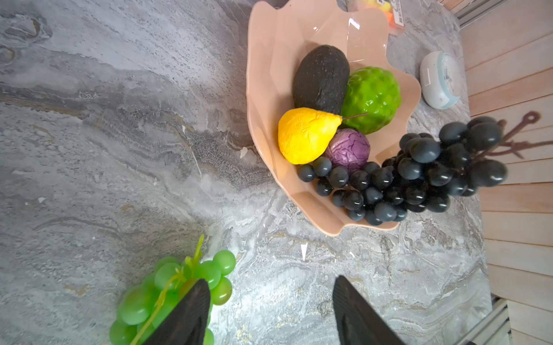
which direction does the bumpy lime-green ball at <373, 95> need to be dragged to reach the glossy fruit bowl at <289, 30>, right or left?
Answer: Left.
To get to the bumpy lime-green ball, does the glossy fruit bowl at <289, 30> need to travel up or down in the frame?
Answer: Down.
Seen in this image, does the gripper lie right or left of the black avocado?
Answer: Left.
